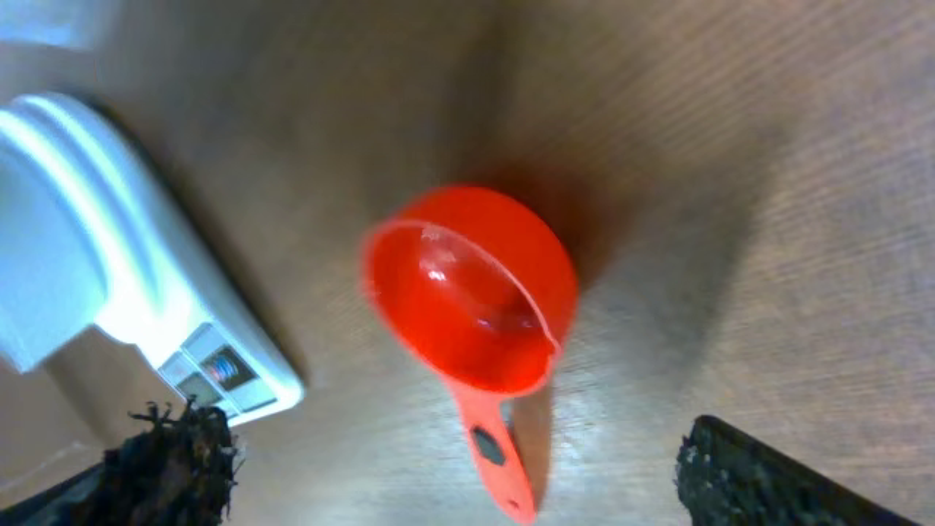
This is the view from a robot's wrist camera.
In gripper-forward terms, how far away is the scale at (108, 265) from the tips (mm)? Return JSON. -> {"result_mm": 146}
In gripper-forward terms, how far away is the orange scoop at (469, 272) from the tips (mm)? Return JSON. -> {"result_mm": 57}
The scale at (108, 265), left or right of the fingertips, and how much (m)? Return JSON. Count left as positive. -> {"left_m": 0.183}
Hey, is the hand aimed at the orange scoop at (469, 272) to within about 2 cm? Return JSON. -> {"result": true}
